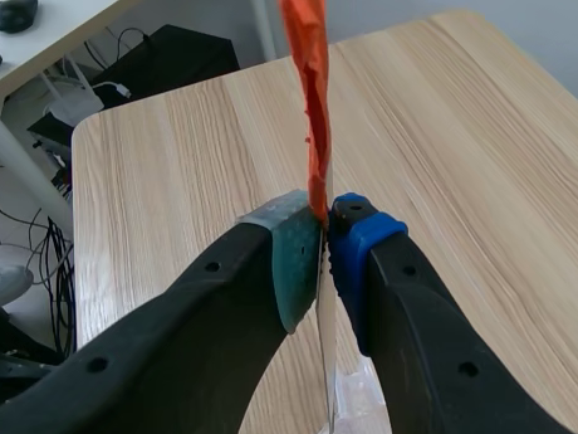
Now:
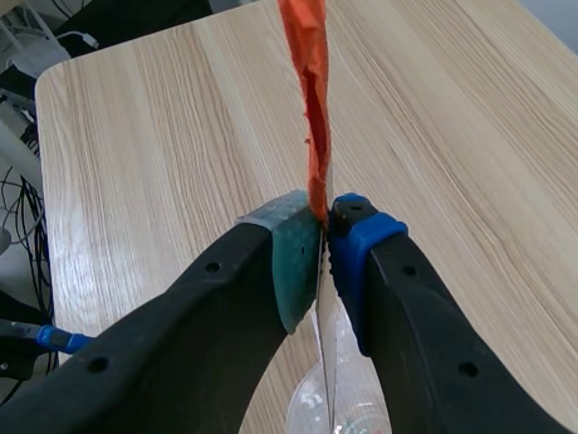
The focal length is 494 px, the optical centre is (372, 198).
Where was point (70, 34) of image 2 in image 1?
[105, 84]
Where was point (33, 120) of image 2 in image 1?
[65, 164]
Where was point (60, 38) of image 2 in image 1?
[96, 88]
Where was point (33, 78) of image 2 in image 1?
[68, 126]
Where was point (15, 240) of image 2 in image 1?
[37, 281]
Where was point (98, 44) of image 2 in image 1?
[131, 94]
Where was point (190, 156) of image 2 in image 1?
[215, 204]
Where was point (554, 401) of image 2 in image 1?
out of view
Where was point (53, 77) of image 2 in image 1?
[89, 126]
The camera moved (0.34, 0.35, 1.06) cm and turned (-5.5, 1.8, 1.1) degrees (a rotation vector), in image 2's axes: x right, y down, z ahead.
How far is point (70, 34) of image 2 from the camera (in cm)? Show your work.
Same point in image 1: (105, 84)
Lens distortion: small
With the camera's turn undone = (105, 84) rotated by (5.5, -1.8, -1.1) degrees = (74, 36)
Shift in x = 74 - 70 = 4 px, too small to triangulate
Depth ≈ 106.0 cm
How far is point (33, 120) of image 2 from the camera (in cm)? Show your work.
Same point in image 1: (65, 164)
Lens distortion: too large to triangulate
Depth ≈ 102.3 cm
